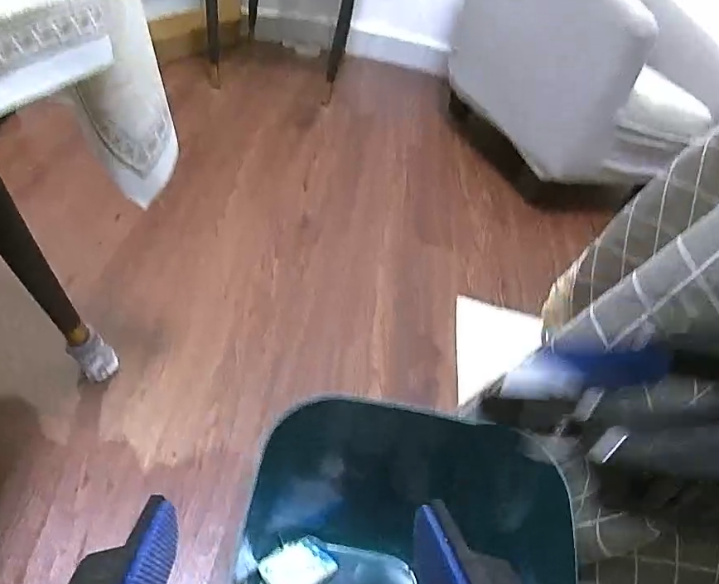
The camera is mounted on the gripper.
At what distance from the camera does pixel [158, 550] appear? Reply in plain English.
Looking through the camera, pixel [158, 550] is about 0.097 m away.
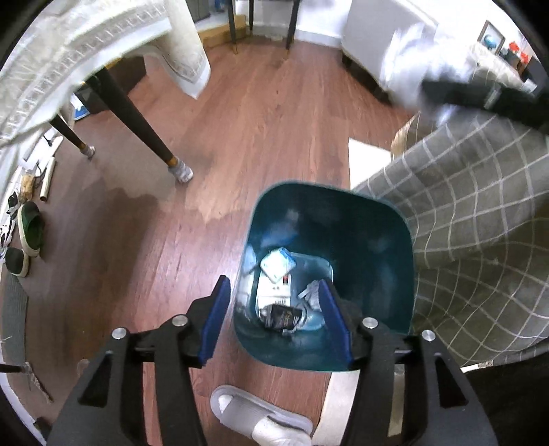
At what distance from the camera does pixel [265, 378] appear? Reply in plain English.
Looking through the camera, pixel [265, 378] is about 0.414 m away.
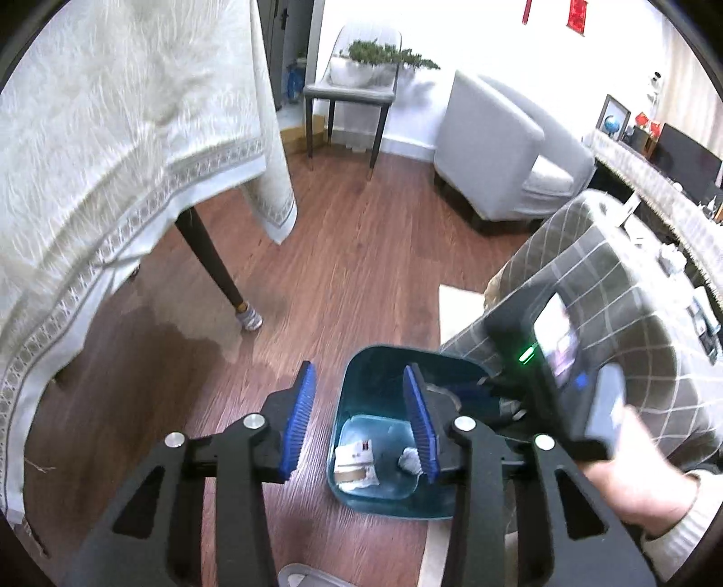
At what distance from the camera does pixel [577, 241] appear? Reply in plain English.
Looking through the camera, pixel [577, 241] is about 0.250 m away.
